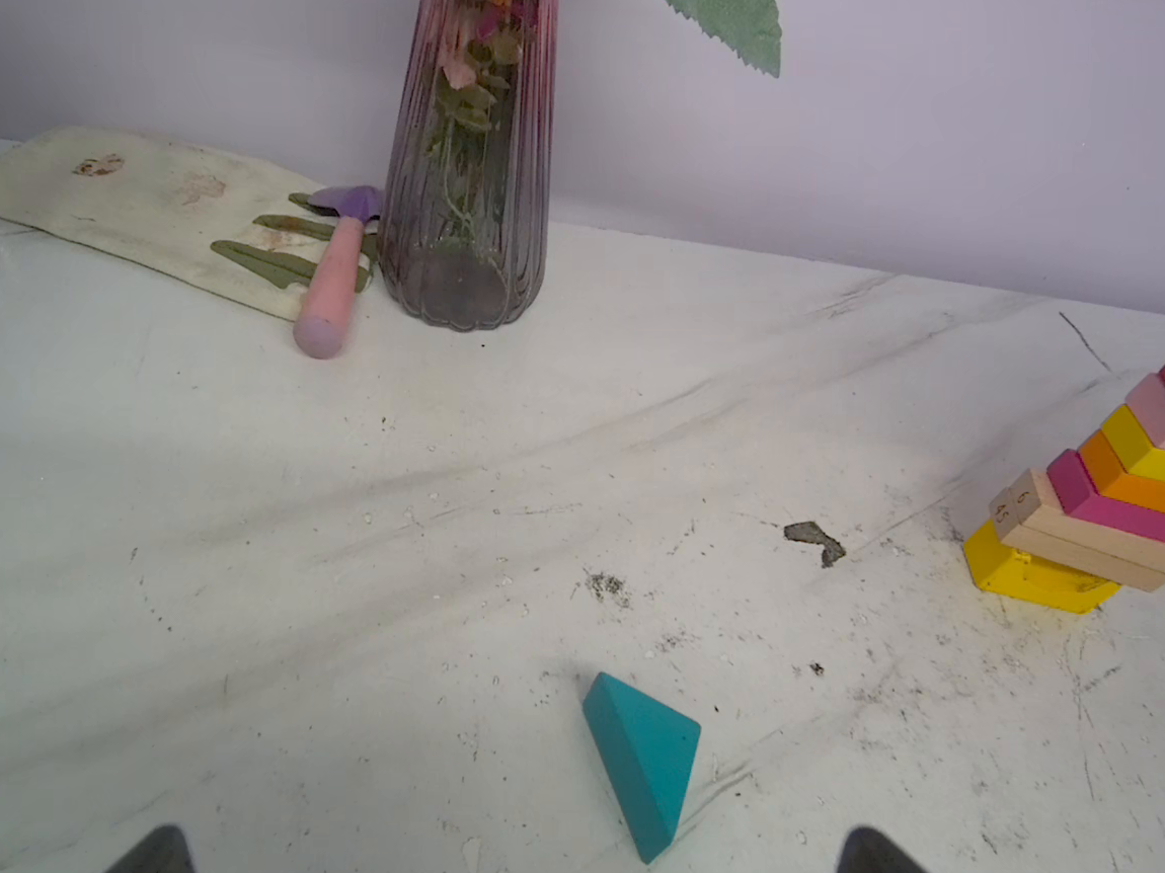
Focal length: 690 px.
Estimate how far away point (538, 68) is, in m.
0.33
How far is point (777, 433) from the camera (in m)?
0.41
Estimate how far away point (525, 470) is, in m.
0.35
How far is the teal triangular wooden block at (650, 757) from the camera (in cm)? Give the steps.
Actual size ≈ 3.5 cm
Opposite edges: (608, 774), (698, 739)
Apparent size = √((698 − 608)² + (774 − 739)²) = 97 px
Depth = focal length × actual size ÷ apparent size = 690 × 3.5 ÷ 97 = 24.9 cm
